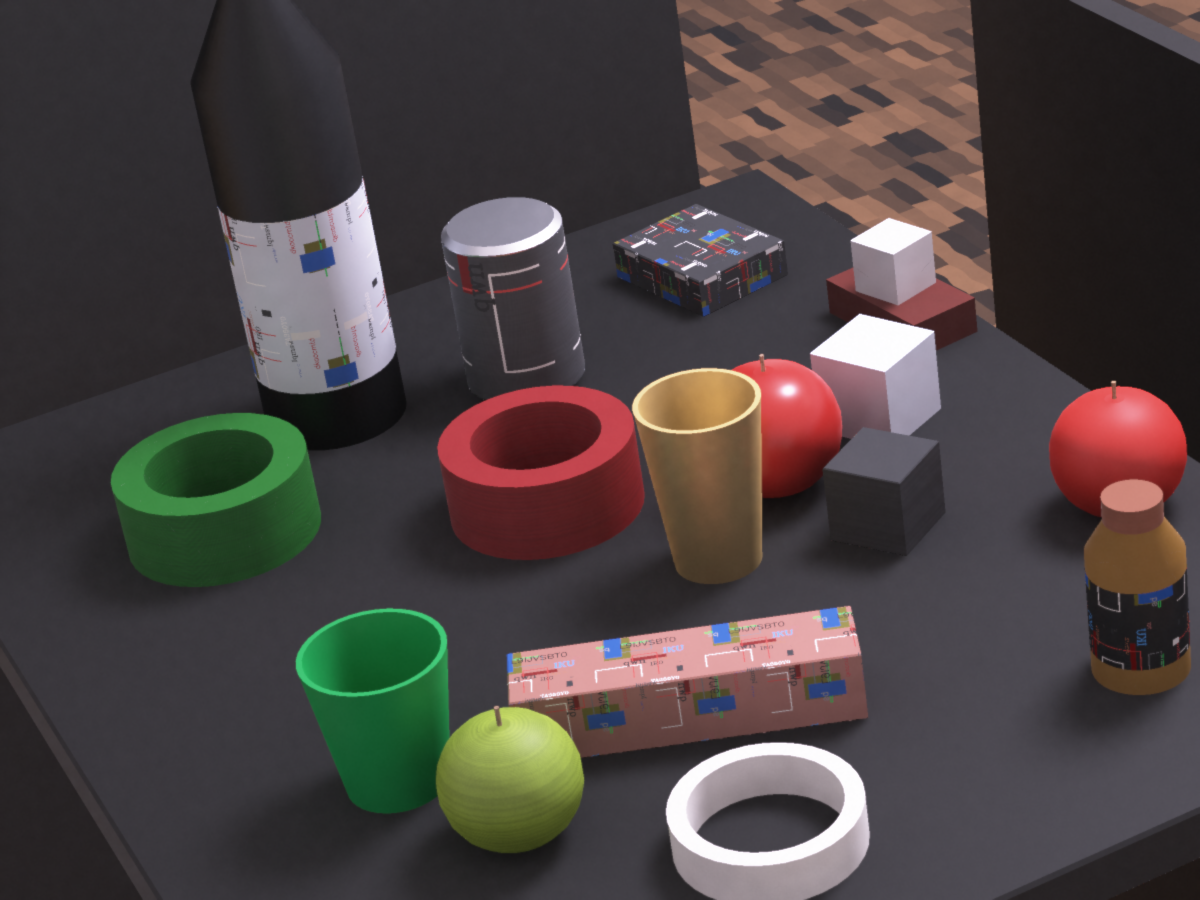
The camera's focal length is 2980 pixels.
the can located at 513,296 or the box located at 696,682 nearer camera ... the box
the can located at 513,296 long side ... 0.1 m
